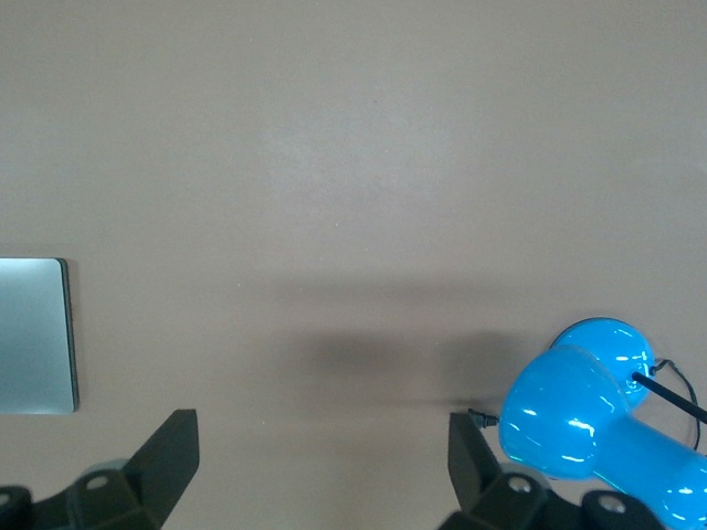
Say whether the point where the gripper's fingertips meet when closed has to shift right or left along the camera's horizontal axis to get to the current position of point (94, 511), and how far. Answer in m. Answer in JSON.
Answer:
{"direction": "left", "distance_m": 0.048}

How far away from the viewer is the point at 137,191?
54.2 cm

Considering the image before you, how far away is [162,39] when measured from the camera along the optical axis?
518mm

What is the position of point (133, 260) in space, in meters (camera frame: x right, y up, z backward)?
(-0.290, 0.009, -0.553)

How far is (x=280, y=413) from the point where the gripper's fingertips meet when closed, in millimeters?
445

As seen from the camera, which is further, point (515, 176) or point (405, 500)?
point (405, 500)

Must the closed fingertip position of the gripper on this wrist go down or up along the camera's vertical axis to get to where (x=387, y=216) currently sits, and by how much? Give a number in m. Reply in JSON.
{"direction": "up", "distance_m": 0.122}

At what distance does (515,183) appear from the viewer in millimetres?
532

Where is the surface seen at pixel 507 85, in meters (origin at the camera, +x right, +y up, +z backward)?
(0.184, 0.221, -0.517)

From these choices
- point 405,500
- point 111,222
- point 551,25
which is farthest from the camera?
point 405,500

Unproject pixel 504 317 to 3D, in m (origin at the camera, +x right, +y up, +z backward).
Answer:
(0.192, -0.066, -0.554)

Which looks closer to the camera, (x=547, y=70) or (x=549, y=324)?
(x=547, y=70)

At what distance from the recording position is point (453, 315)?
0.555 m

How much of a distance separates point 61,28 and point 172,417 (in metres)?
0.591

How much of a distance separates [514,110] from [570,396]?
350 millimetres

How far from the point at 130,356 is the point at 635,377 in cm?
65.4

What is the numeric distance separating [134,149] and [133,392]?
32.2 centimetres

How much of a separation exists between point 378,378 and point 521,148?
345 mm

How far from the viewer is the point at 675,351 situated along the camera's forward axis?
1.820 feet

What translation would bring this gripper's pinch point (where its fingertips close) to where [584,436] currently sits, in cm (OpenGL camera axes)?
(18.2, -6.8, -15.4)

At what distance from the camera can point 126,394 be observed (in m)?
0.576

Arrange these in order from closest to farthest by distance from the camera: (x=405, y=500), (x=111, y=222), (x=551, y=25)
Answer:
(x=551, y=25) < (x=111, y=222) < (x=405, y=500)

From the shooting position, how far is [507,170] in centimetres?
53.0

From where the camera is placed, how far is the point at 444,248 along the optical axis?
0.544 m

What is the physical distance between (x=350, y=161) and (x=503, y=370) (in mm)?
336

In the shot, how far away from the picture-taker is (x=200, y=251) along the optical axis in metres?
0.550

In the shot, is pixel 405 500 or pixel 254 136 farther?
pixel 405 500
